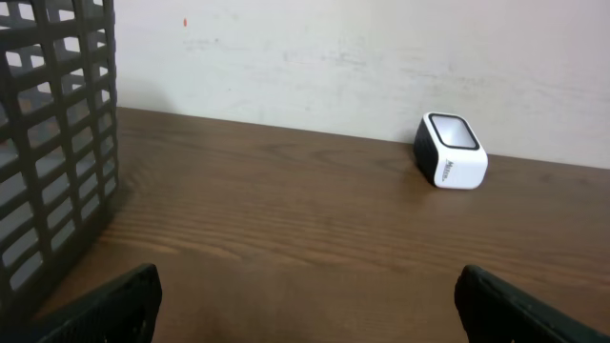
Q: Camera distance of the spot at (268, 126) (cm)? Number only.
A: 59.8
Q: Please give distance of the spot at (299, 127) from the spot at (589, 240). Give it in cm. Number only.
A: 48.2
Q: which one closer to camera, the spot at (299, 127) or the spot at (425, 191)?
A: spot at (425, 191)
